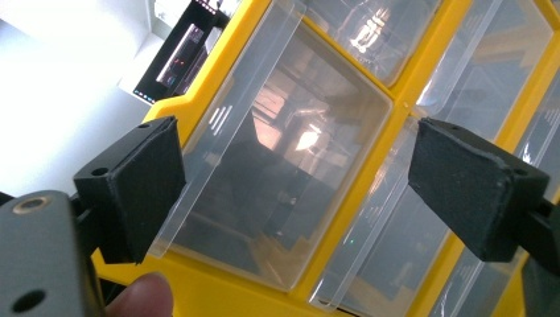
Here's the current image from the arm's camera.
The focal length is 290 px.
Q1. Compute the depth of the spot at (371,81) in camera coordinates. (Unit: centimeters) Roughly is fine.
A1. around 15 centimeters

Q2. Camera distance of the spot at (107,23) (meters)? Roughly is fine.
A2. around 2.55 meters

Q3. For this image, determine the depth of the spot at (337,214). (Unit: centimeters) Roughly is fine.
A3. around 15 centimeters

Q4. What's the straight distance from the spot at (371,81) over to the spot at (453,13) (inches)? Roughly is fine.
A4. around 3 inches

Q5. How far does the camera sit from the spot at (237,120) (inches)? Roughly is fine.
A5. around 4 inches

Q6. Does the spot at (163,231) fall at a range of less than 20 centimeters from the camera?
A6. yes

